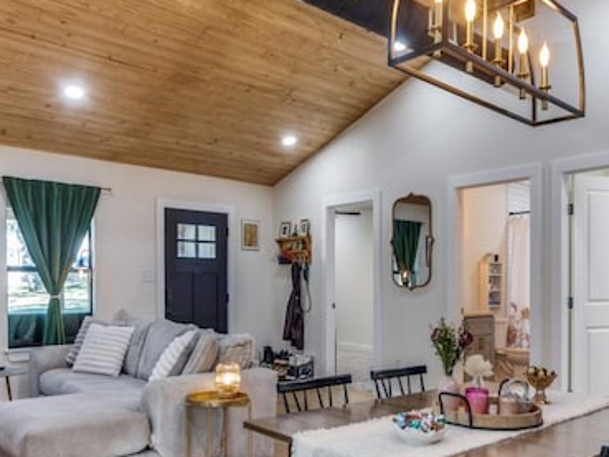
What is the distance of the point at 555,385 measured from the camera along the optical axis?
4.35 m

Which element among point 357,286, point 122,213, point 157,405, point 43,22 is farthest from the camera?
point 357,286

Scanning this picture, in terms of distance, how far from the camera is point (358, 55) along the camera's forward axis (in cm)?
540

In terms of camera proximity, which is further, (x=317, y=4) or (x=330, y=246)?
(x=330, y=246)

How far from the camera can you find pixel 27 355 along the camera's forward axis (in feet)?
18.5

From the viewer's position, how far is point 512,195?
8.13 metres

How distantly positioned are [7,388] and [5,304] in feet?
2.99

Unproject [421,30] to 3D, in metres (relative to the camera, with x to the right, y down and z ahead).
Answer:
(0.82, -1.35, 4.21)

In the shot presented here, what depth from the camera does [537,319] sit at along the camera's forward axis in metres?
4.53

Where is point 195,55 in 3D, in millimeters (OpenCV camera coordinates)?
(-853, -1351, 4918)

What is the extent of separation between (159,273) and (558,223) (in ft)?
13.6

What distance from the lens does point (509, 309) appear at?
25.1 feet

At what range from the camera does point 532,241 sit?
466 cm

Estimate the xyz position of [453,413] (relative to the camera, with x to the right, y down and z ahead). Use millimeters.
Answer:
(530, 659, 2019)

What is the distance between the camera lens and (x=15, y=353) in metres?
5.58

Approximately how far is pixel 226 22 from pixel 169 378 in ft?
8.77

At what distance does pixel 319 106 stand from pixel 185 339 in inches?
117

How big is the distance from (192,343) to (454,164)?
2.87 metres

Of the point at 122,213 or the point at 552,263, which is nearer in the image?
the point at 552,263

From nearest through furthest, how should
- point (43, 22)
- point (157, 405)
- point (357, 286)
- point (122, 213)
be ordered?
1. point (157, 405)
2. point (43, 22)
3. point (122, 213)
4. point (357, 286)

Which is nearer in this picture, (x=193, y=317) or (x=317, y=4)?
(x=317, y=4)

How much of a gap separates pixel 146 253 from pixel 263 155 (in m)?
1.69

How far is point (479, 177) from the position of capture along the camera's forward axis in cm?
513
